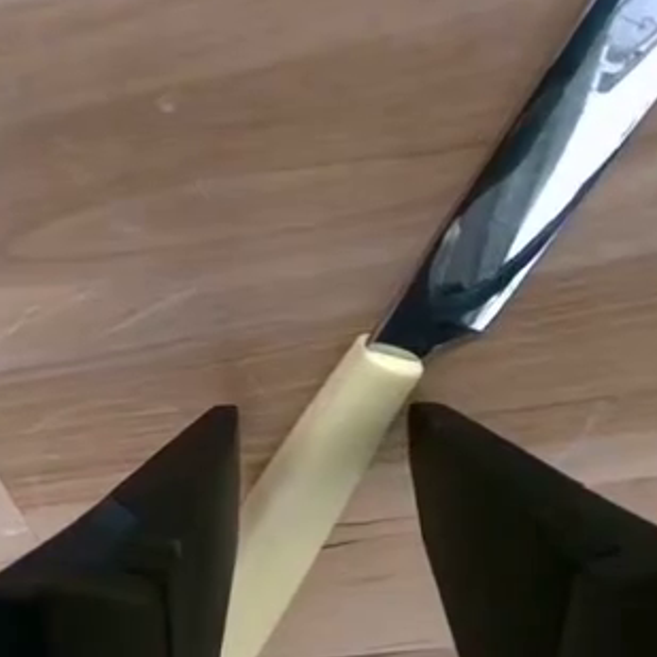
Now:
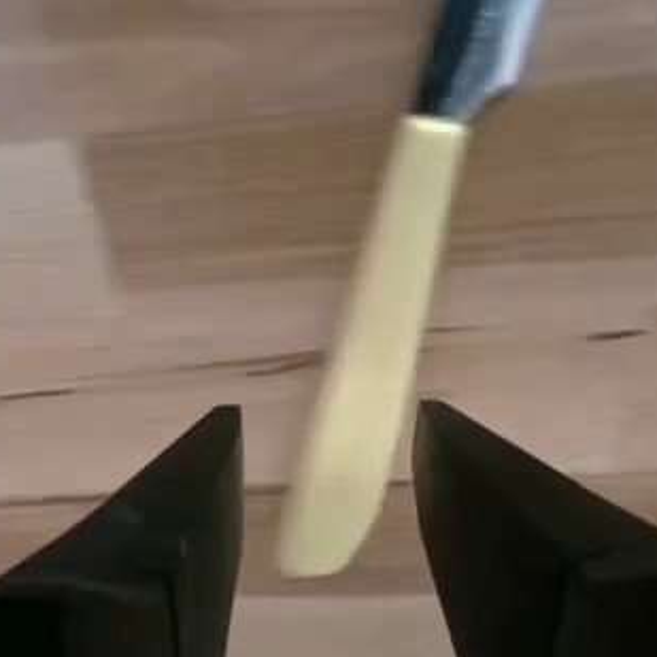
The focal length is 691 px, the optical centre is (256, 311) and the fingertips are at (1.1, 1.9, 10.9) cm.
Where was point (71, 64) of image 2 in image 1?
out of view
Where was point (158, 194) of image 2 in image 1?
[37, 425]
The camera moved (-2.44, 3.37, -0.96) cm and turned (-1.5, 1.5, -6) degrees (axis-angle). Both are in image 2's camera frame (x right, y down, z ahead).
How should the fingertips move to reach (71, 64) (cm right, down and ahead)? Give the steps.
In image 1: out of view, so can't triangulate
Depth by eye ≈ 11.4 cm
Right of the camera = (x − centre x) × depth ÷ focal length = (71 − 256) × 11.4 ÷ 691 = -3.1 cm
Down from the camera = (y − centre y) × depth ÷ focal length = (64 − 311) × 11.4 ÷ 691 = -4.1 cm
Offset = (right, down, depth) − fingertips = (-3.1, -4.1, 11.4) − (1.1, 1.9, 10.9) = (-4.2, -6.0, 0.5) cm
Between the fingers? no
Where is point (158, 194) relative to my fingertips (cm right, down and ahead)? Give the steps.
In image 1: (37, 425)
Lens distortion: small
Without the rotation = (37, 425) rotated by (1.5, -1.5, 6) degrees = (8, 383)
Parallax in y = 383 − 194 = 189 px
Pixels from centre = 383 − 311 = 72 px
Depth = (focal length × move down − pixels from centre × move ahead) ÷ parallax = (691 × 3.37 − 72 × (-0.96)) ÷ 189 = (2328.67 − (-69.12)) ÷ 189 = 2397.79 ÷ 189 = 12.7 cm
Right of the camera = (x − centre x) × depth ÷ focal length = (158 − 256) × 12.7 ÷ 691 = -1.8 cm
Down from the camera = (y − centre y) × depth ÷ focal length = (194 − 311) × 12.7 ÷ 691 = -2.2 cm
Offset = (right, down, depth) − fingertips = (-1.8, -2.2, 12.7) − (1.1, 1.9, 10.9) = (-2.9, -4.1, 1.8) cm
Between the fingers? no
